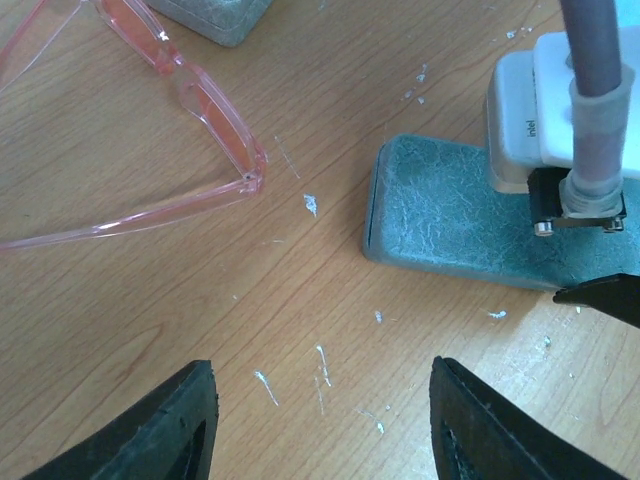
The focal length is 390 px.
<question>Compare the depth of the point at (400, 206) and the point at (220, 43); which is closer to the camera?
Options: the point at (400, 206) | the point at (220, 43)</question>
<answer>the point at (400, 206)</answer>
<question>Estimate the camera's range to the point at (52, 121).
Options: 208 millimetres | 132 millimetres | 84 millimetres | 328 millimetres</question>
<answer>208 millimetres</answer>
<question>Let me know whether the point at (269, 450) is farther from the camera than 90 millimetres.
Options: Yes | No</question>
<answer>Yes</answer>
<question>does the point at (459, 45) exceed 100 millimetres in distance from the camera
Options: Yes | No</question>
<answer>Yes</answer>
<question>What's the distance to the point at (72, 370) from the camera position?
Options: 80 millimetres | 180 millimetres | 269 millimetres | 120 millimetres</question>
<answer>180 millimetres</answer>
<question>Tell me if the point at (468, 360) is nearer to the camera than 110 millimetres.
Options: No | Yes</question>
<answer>No</answer>
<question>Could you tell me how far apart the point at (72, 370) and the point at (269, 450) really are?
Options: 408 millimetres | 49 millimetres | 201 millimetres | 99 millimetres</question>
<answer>99 millimetres</answer>
